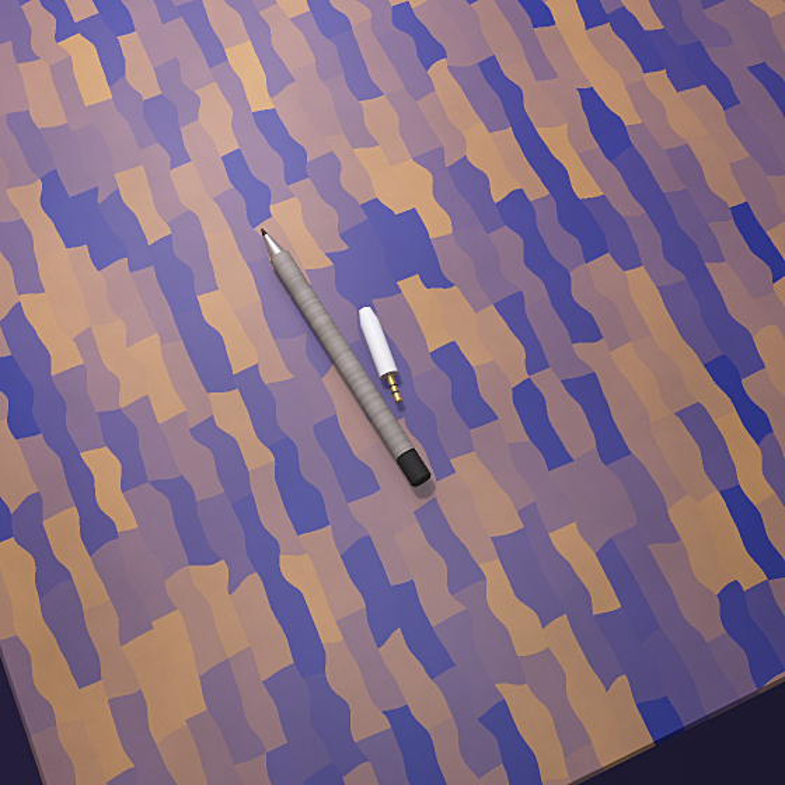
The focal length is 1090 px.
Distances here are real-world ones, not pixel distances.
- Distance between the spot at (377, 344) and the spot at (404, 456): 0.06 m
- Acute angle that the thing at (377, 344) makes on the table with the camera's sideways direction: 71°
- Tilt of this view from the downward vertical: 19°
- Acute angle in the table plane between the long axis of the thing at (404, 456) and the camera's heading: 32°
